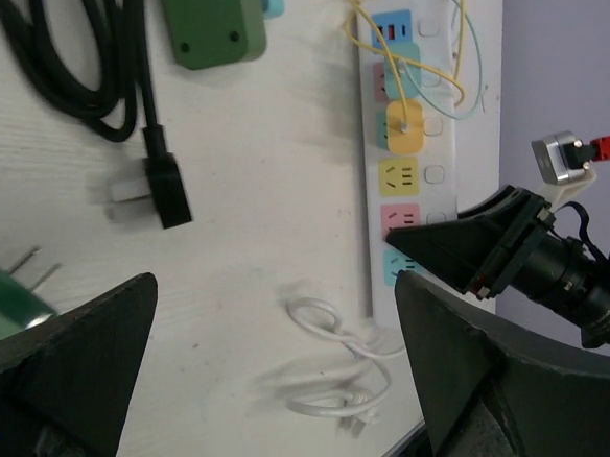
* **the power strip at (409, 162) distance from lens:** 358mm.
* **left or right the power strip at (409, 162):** Right.
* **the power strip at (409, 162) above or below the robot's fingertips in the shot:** Above.
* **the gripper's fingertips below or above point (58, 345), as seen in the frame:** Above.
